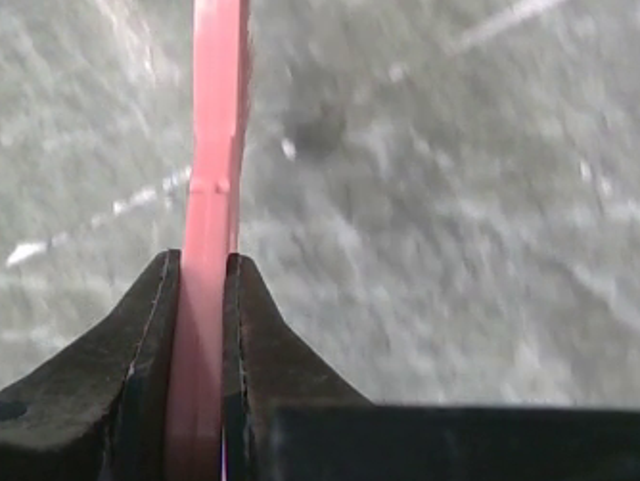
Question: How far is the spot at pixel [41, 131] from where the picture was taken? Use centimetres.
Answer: 33.8

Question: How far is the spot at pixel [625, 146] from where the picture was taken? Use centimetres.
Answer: 31.4

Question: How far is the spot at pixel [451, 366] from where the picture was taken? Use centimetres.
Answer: 34.4

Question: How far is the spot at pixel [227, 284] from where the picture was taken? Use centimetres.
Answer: 12.3

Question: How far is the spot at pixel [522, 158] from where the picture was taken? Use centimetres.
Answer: 31.9

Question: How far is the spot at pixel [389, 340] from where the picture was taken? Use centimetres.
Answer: 34.4

